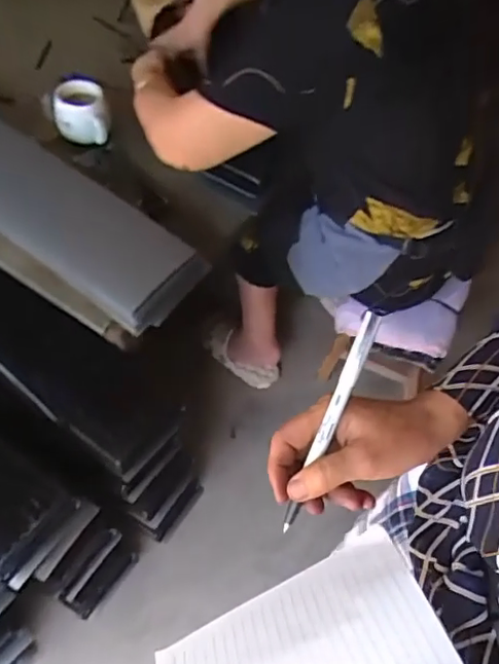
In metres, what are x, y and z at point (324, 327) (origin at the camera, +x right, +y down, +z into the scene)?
(0.244, -0.008, 1.944)

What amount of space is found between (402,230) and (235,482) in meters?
0.655

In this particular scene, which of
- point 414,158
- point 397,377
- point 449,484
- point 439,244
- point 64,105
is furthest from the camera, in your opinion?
point 414,158

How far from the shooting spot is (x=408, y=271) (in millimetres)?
1070

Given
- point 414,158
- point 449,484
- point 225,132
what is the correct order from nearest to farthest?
point 449,484 → point 225,132 → point 414,158

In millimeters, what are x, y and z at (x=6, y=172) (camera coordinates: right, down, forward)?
(-376, -244, 1078)

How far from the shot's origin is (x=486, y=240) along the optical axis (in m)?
1.051

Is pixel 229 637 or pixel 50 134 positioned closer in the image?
pixel 229 637

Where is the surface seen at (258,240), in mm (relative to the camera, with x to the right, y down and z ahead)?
(28, -196, 1404)

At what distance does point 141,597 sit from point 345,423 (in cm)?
96.9

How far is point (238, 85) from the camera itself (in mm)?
872

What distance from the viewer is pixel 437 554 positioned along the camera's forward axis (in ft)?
1.447

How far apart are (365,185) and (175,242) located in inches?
37.53

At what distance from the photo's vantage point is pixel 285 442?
1.331ft

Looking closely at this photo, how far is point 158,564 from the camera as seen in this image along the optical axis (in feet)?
4.094

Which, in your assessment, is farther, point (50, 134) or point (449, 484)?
point (50, 134)

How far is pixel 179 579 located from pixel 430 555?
0.900m

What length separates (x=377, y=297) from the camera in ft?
3.734

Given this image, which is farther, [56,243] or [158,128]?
[56,243]

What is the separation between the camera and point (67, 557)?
1087mm

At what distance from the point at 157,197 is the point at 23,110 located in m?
0.251

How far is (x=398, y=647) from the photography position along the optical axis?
36.4 cm
